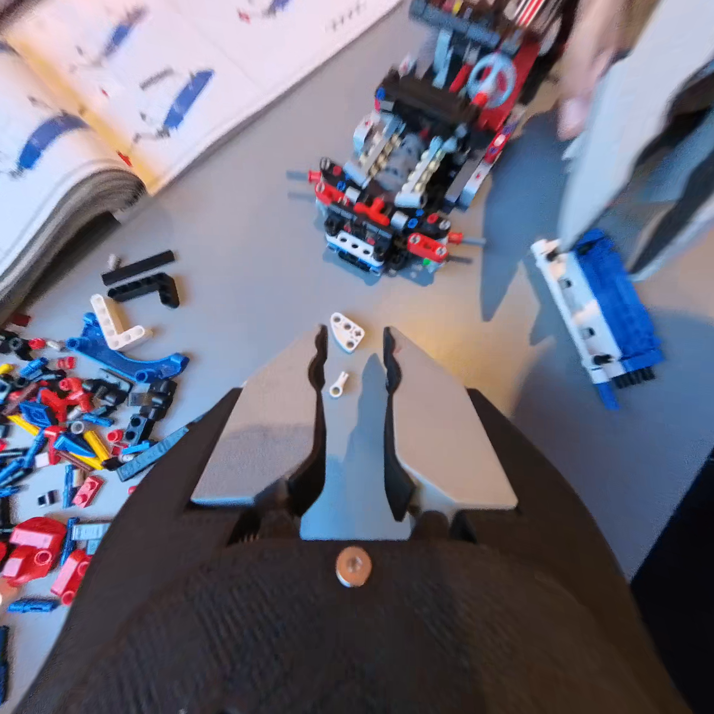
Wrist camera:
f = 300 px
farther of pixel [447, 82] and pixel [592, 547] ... pixel [447, 82]
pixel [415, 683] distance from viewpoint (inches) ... 1.5
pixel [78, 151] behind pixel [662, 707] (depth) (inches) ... 5.3
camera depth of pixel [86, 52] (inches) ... 8.9
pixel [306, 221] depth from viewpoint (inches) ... 8.0
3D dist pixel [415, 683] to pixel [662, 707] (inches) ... 1.3
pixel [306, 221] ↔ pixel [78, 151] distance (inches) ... 5.3
